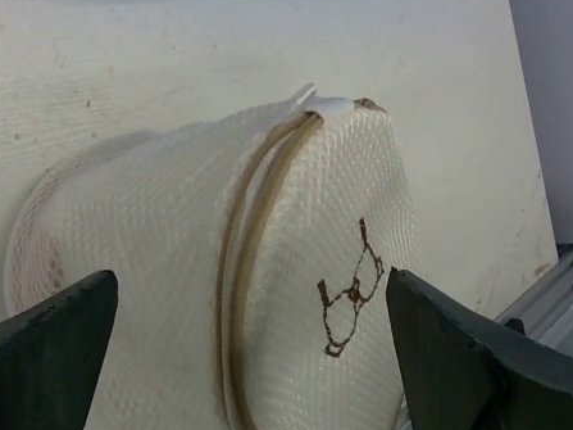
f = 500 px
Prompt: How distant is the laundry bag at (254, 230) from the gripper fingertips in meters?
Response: 0.016 m

